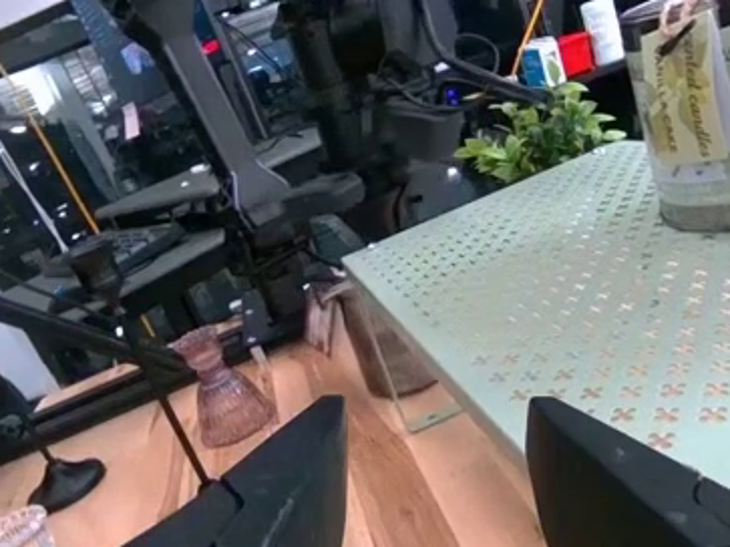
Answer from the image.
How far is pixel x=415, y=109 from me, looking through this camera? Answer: around 48.3 cm
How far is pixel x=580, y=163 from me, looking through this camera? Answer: around 43.0 cm
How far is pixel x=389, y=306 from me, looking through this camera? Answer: around 31.4 cm
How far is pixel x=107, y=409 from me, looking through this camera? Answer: around 71.3 cm
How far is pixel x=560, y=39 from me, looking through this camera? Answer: around 241.7 cm
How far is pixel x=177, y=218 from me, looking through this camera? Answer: around 124.3 cm
